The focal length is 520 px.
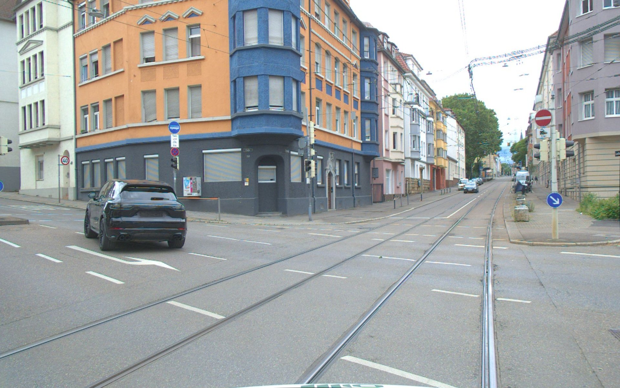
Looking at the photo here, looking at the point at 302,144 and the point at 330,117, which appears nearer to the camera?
the point at 302,144

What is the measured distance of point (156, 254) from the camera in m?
12.2

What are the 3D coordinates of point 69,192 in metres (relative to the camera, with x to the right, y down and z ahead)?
(-17.71, 0.12, 37.54)

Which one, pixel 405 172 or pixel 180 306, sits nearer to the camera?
pixel 180 306

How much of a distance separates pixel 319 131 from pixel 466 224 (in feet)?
46.4

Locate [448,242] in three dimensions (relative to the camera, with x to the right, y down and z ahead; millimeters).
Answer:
(3917, 1451, 15282)

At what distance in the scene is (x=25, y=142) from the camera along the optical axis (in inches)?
1580

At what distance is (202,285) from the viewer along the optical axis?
8797mm

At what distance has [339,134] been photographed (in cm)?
3759

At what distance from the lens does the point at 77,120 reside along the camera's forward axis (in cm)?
3613

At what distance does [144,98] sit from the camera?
3095 centimetres

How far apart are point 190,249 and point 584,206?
21583mm

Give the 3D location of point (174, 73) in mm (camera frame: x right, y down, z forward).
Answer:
(-8075, -6405, 29973)

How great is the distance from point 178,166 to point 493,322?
841 inches

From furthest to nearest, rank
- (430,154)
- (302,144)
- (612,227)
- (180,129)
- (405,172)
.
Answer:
(430,154) → (405,172) → (302,144) → (180,129) → (612,227)

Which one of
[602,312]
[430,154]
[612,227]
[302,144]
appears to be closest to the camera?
[602,312]

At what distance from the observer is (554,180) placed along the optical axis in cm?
6297

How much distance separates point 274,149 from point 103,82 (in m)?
13.4

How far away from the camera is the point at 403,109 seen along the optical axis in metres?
60.0

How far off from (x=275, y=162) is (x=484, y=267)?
19579 millimetres

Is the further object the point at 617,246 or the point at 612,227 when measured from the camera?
the point at 612,227

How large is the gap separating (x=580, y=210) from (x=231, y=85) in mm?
19681

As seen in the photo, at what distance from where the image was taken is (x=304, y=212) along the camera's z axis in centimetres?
3111
